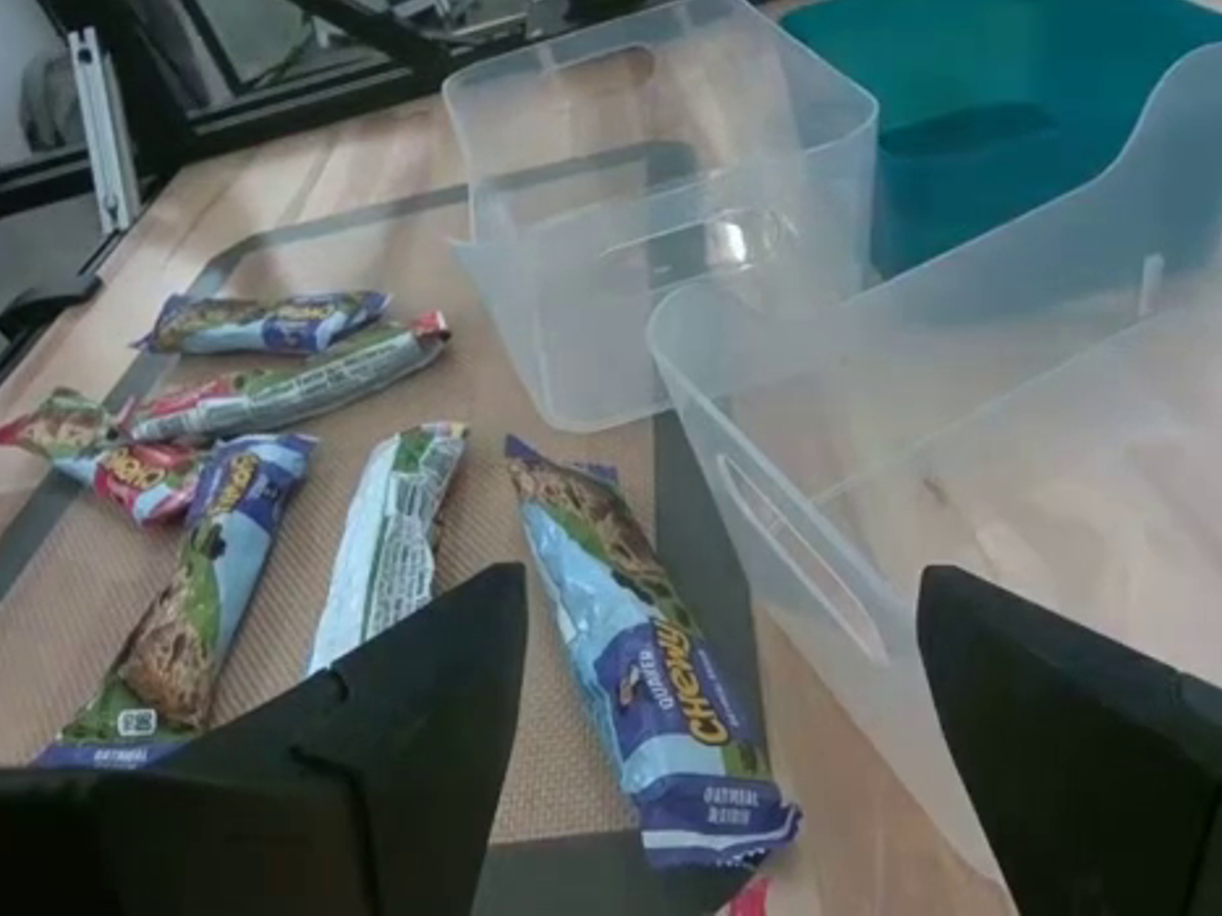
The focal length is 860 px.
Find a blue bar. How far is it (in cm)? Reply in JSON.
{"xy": [642, 666], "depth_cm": 19.0}
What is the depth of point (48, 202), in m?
0.687
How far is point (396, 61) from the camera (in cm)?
65.4
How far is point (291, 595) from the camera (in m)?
0.274
